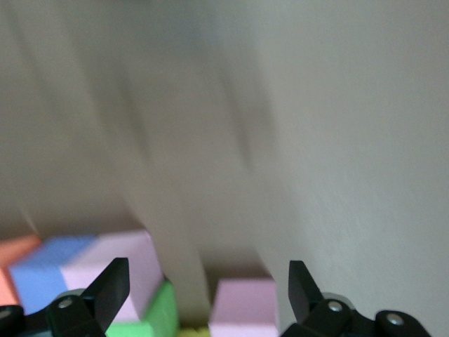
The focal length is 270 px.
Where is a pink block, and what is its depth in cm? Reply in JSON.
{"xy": [245, 305], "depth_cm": 26.0}
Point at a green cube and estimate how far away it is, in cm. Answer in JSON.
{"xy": [159, 322], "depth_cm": 27.2}
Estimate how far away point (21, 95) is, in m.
0.271
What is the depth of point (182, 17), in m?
0.232
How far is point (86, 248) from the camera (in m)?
0.283
